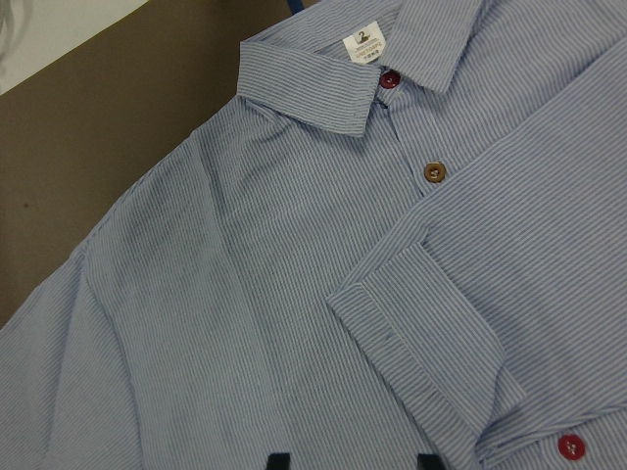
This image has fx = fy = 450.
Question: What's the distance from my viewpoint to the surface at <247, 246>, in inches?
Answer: about 12.4 in

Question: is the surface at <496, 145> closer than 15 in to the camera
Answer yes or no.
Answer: yes

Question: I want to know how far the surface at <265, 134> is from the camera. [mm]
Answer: about 322 mm

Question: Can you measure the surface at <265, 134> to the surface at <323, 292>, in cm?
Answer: about 12.0 cm

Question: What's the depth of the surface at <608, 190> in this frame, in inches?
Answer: about 9.7 in

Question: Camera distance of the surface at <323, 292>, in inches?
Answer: about 11.5 in

